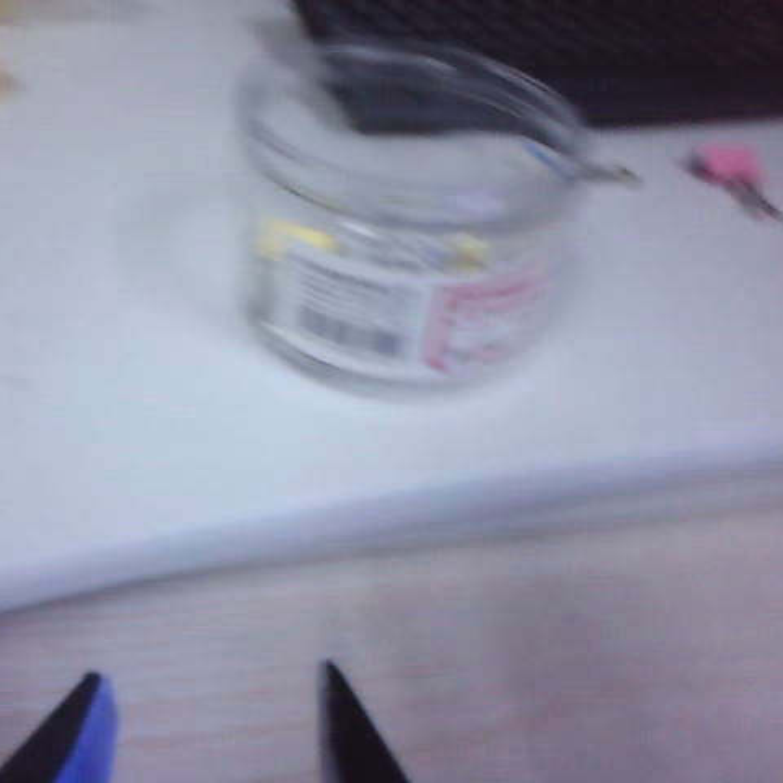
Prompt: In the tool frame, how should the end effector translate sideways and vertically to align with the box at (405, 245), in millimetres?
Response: 38 right and 21 up

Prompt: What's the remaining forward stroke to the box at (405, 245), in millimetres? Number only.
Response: 118

